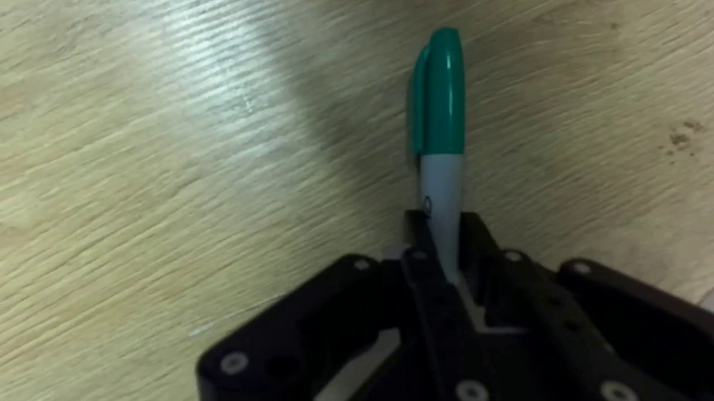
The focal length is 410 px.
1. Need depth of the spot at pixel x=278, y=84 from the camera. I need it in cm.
19.1 centimeters
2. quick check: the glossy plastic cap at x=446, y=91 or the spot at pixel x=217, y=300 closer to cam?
The glossy plastic cap at x=446, y=91
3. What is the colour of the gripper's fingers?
The gripper's fingers are black.
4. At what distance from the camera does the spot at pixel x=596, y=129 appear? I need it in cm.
20.7 centimeters
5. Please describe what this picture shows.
A black robotic gripper is positioned around a marker with a green cap and a pale barrel, above a light wood-grain surface.
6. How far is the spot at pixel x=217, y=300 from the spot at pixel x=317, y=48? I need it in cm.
12.8 centimeters
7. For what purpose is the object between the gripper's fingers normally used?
Writing or drawing.
